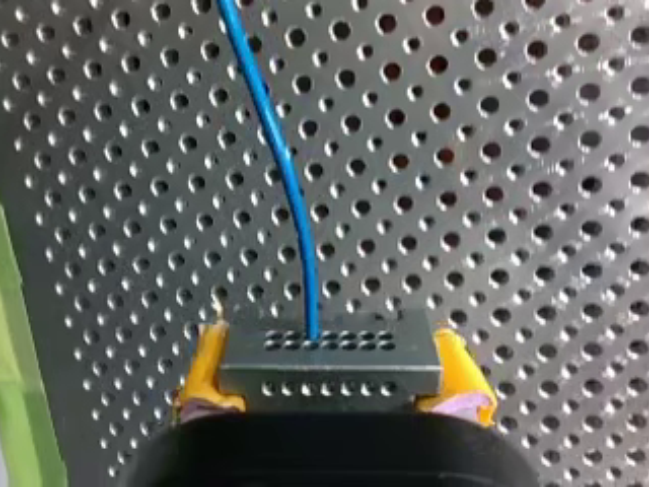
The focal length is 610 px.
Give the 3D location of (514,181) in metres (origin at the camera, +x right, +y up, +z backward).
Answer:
(0.085, 0.028, -0.274)

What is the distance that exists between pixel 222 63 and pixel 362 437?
0.768 ft

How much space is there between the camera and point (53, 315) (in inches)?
13.47

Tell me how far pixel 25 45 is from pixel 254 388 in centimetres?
25.8

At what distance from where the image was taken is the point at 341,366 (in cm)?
10.9

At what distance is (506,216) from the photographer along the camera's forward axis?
279mm

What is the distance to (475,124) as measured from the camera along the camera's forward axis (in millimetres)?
270

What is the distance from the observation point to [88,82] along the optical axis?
297 mm

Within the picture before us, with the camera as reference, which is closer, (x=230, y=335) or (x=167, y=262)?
(x=230, y=335)

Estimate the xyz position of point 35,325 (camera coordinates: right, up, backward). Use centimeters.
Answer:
(-16.4, -4.7, -34.6)

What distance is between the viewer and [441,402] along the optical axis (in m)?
0.111

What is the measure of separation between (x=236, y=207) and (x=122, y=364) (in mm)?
118

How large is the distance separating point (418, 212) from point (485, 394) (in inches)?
7.04

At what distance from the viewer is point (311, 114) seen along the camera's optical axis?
282 millimetres

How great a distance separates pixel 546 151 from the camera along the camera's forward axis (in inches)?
10.57

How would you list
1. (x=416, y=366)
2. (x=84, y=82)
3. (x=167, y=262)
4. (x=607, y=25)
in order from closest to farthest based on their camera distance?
(x=416, y=366) → (x=607, y=25) → (x=84, y=82) → (x=167, y=262)

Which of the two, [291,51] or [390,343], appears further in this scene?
[291,51]

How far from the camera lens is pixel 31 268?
13.21 inches

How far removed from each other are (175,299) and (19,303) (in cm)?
9.5

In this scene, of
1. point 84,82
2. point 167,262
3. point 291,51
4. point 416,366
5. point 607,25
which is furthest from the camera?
point 167,262

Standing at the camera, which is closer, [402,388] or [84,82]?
[402,388]

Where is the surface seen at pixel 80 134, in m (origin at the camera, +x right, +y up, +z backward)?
(-0.122, 0.054, -0.306)

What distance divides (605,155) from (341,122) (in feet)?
0.377
